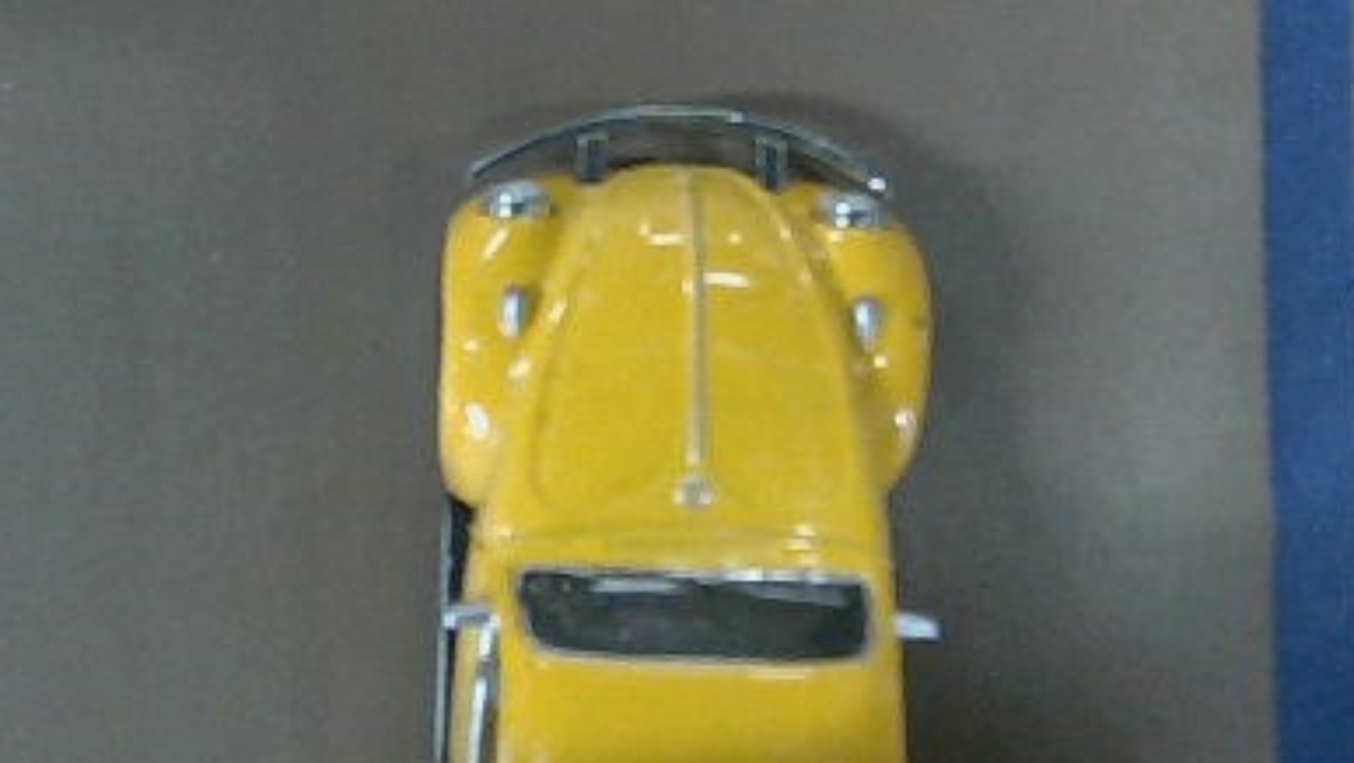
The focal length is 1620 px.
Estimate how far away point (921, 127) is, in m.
0.183
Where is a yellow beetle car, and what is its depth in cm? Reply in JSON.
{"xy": [687, 316], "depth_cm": 14.7}
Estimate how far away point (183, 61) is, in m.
0.183
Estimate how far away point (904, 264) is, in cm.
15.7
